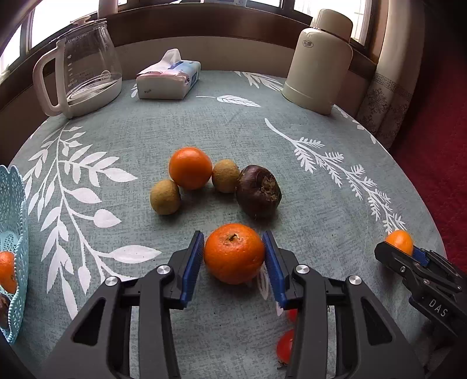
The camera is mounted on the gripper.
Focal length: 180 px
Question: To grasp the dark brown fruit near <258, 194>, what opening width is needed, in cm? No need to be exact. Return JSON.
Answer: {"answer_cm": 4}

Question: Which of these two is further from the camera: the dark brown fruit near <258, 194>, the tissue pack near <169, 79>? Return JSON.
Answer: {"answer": "tissue pack"}

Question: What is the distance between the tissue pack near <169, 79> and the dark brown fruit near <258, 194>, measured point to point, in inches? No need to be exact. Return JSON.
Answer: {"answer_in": 10}

